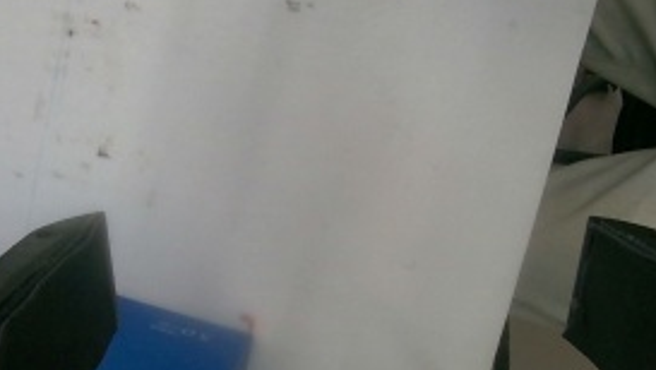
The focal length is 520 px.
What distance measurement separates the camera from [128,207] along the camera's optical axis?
313mm

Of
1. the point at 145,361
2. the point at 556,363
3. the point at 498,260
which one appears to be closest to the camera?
the point at 145,361

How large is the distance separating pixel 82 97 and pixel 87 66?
0.019 metres

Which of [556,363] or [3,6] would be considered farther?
[556,363]

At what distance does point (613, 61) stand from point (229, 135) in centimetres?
35.2

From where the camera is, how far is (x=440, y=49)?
305mm

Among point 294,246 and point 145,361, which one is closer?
point 145,361

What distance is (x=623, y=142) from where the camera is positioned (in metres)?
0.544

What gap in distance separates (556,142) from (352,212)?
0.120 meters

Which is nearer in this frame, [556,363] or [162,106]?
[162,106]

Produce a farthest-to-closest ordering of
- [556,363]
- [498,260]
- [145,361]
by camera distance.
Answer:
[556,363]
[498,260]
[145,361]

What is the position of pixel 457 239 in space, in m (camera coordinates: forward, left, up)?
(0.304, -0.074, -0.031)

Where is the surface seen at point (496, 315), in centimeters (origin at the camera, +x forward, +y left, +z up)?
(30.3, -9.6, -7.6)

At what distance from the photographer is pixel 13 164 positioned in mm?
316

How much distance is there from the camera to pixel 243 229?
310mm

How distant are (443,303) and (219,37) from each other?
8.02 inches

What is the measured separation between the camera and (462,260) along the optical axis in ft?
0.997

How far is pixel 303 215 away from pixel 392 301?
0.073 meters

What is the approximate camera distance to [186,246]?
0.311m

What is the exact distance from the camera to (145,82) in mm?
312

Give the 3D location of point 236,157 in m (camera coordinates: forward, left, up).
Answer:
(0.310, 0.055, 0.016)

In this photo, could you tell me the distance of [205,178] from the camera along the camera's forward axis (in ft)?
1.019

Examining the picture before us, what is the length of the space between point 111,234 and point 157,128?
0.072 m
